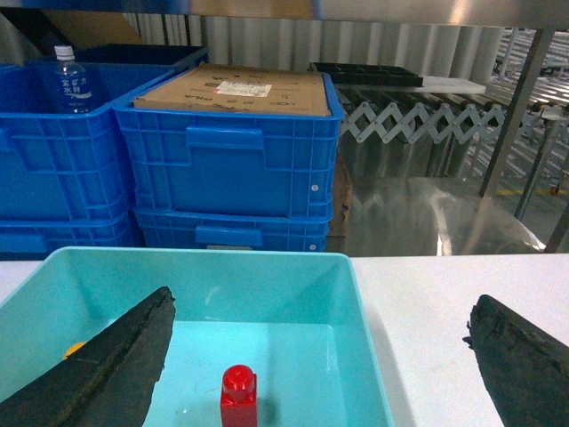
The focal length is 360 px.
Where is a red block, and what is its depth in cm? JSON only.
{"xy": [239, 398], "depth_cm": 29.3}
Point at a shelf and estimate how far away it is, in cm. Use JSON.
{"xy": [516, 106], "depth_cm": 116.1}
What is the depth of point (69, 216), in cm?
51.2
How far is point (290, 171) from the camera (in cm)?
51.3
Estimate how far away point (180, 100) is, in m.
0.55
